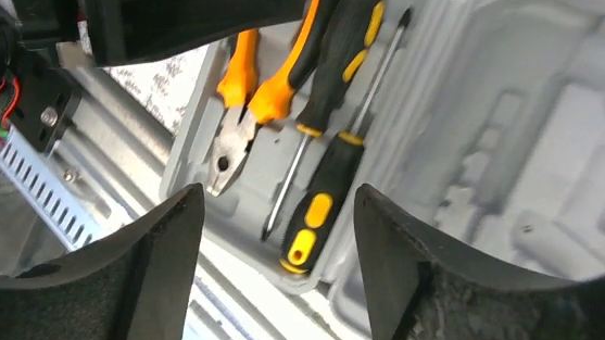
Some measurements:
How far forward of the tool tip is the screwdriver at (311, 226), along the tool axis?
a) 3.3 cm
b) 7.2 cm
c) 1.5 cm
a
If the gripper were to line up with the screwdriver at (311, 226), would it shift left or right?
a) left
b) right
b
